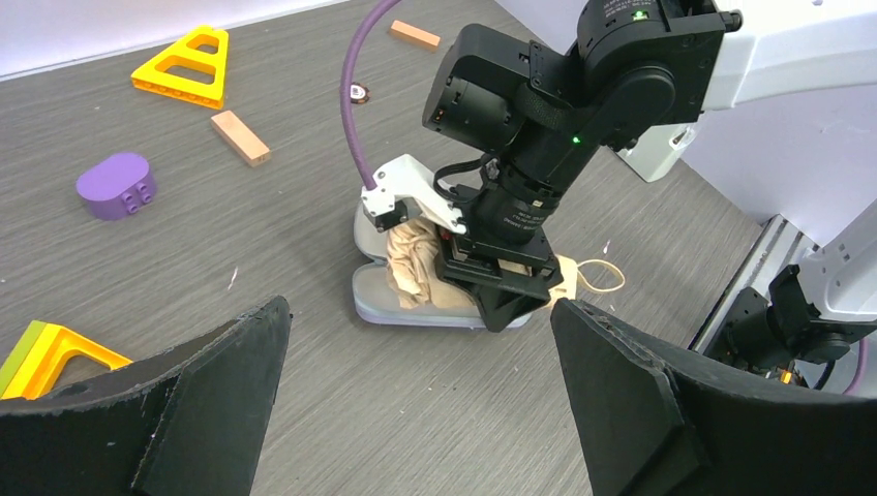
To line up with the lavender-grey case @ (407, 315), should the gripper slide right or left?
left
From the camera's perspective, does the hand sit right or left of the umbrella @ (414, 264)?
right
Is 2 inches forward too far, in the sense that the gripper's fingertips would go past the lavender-grey case @ (407, 315)?
no
